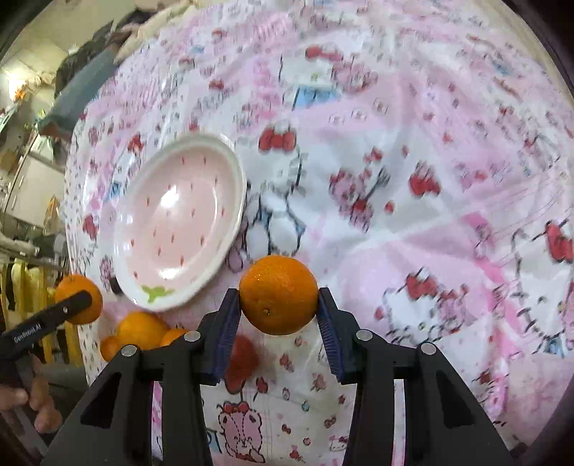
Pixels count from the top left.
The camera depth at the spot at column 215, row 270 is 16 centimetres.
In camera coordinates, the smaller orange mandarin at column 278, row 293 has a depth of 11 centimetres.
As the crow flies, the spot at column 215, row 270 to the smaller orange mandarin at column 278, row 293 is 8 centimetres.
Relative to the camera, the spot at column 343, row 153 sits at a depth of 17 centimetres.
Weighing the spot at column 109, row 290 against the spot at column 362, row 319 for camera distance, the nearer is the spot at column 362, row 319.
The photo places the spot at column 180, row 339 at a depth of 7 centimetres.
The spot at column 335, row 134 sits 17 centimetres from the camera.
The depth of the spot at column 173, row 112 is 27 centimetres.
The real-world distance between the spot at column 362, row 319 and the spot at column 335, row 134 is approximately 15 centimetres.
